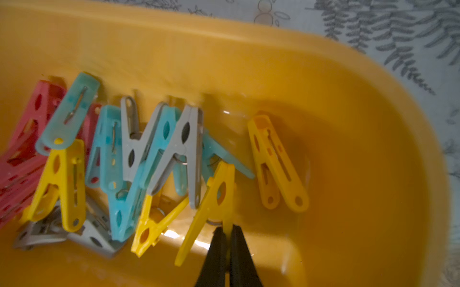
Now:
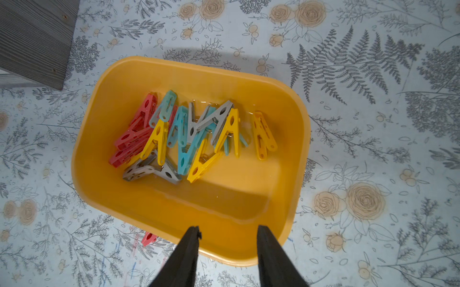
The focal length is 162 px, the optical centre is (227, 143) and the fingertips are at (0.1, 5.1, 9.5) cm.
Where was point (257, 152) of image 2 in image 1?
[262, 193]
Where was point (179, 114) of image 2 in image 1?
[103, 123]
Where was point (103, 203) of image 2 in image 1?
out of view
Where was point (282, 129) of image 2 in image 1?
[310, 150]
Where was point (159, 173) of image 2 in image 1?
[78, 238]
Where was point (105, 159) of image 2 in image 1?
out of view
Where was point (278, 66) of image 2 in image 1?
[299, 15]
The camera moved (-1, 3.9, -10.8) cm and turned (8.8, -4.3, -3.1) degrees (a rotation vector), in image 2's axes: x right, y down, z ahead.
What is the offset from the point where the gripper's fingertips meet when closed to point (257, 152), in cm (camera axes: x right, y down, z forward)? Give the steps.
Same point in image 1: (262, 193)
Lens distortion: small
With the camera's turn undone = (262, 193) rotated by (-8.8, 4.3, 3.1) degrees = (274, 226)
Parallax in y = 226 - 152 = 74 px
Pixels from centre = 226 - 143 = 83 px
Depth = (focal length × move down - pixels from centre × move ahead) / parallax = (162 × 3.9 - 83 × (-10.8)) / 74 = (631.8 - (-896.4)) / 74 = 1528.2 / 74 = 20.7 cm
Right of the camera = (x - centre x) × depth / focal length = (257 - 227) × 20.7 / 162 = 3.8 cm
Down from the camera = (y - centre y) × depth / focal length = (152 - 143) × 20.7 / 162 = 1.1 cm
Offset = (right, down, depth) - fingertips = (3.8, 1.1, 20.7) - (0.1, 5.1, 9.5) = (3.7, -4.0, 11.2) cm
If I closed now, would that point be between the fingertips? no
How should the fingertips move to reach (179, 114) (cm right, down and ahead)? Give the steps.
Same point in image 1: (103, 123)
Lens distortion: small
With the camera's turn undone = (103, 123) rotated by (-8.8, 4.3, 3.1) degrees = (123, 142)
Parallax in x = 123 - 179 = -56 px
Pixels from centre = 123 - 227 = -104 px
Depth = (focal length × move right - pixels from centre × move ahead) / parallax = (162 × (-1) - (-104) × (-10.8)) / (-56) = (-162 - 1123.2) / (-56) = -1285.2 / (-56) = 22.9 cm
Right of the camera ≈ -6.8 cm
Down from the camera ≈ -3.9 cm
Offset = (right, down, depth) - fingertips = (-6.8, -3.9, 22.9) - (0.1, 5.1, 9.5) = (-6.9, -9.0, 13.4) cm
If I closed now, would that point be between the fingertips? no
